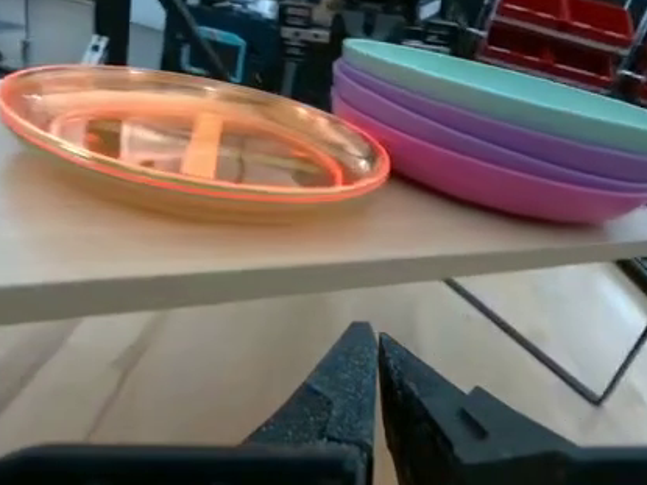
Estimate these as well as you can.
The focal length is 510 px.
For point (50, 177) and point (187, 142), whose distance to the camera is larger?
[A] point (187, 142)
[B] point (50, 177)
A
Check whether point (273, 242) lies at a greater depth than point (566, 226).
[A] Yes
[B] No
B
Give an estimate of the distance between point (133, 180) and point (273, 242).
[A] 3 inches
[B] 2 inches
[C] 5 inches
B
